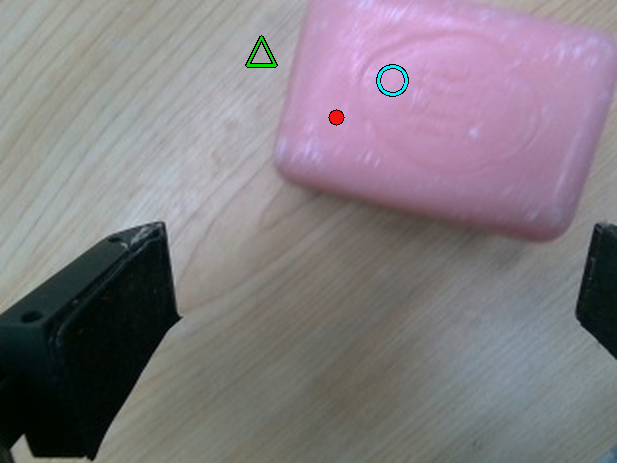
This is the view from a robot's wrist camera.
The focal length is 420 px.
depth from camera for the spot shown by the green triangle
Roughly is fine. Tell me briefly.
Around 13 cm.

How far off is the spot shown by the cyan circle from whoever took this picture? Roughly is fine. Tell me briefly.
About 10 cm.

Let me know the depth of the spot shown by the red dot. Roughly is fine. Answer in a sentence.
That's 10 cm.

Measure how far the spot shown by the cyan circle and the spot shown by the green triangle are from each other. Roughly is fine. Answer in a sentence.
I'd say 5 cm.

